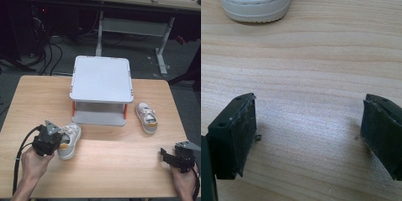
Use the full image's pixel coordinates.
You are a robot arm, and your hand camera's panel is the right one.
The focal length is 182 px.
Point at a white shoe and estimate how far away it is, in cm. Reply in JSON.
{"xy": [255, 10], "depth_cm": 13.6}
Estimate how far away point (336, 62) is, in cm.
13.2
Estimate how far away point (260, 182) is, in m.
0.093
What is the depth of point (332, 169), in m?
0.097
